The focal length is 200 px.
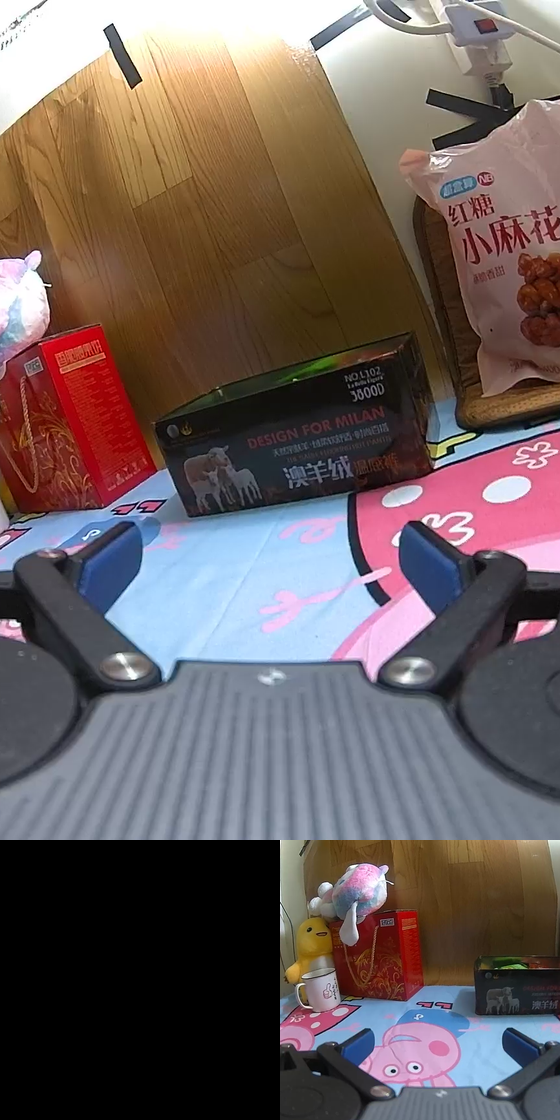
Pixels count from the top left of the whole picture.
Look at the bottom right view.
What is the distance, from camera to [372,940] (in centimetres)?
43.8

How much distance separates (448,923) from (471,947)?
0.085 meters

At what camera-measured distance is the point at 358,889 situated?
15.62 inches

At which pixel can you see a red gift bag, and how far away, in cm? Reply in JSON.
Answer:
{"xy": [378, 956], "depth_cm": 44.4}

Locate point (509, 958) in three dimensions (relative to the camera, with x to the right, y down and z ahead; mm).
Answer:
(194, -47, 412)

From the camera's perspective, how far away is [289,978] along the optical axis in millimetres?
449

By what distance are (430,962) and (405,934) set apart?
0.134 m

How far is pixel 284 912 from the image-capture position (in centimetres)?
63.0

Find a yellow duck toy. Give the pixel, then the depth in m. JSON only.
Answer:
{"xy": [311, 945], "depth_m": 0.455}

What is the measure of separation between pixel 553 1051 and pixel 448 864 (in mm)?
486

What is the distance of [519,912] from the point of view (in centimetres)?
43.0

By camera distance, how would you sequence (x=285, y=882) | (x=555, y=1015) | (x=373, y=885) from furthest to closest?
(x=285, y=882)
(x=373, y=885)
(x=555, y=1015)

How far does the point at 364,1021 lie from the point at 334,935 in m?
0.250

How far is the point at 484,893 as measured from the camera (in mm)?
439

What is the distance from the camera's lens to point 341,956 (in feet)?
1.602

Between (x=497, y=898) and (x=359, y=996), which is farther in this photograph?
(x=359, y=996)

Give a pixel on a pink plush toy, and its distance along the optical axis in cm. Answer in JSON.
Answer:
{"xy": [356, 893], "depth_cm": 39.7}

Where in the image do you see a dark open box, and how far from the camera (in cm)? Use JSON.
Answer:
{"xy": [527, 993], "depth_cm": 30.9}

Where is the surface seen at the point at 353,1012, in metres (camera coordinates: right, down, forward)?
(-0.141, 0.068, 0.413)

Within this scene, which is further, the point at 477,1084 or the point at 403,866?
the point at 403,866

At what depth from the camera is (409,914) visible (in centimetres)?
43.8

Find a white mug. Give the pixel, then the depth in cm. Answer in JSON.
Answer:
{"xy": [320, 989], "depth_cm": 41.7}
